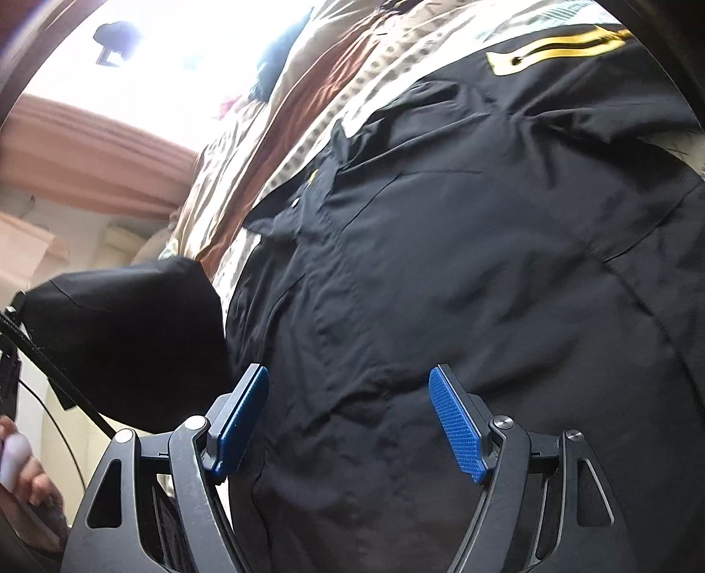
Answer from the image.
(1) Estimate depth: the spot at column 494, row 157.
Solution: About 16.7 cm.
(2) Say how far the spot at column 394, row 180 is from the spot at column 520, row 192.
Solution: About 13.6 cm.
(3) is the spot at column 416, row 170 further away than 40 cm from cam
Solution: No.
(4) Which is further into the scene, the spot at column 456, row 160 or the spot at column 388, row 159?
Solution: The spot at column 388, row 159.
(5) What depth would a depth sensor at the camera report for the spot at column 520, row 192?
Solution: About 14.7 cm.
